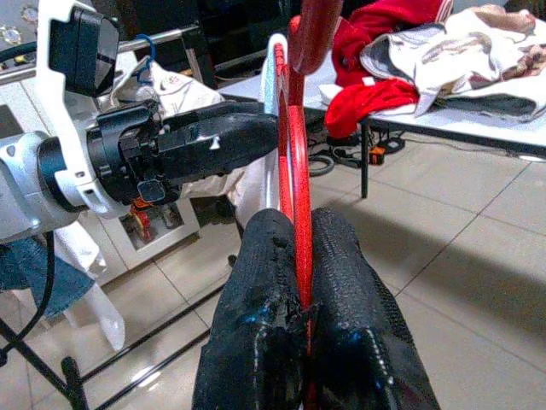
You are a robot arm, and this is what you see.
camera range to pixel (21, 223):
0.21 m.
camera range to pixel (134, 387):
1.03 m.
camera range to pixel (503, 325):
0.99 m.
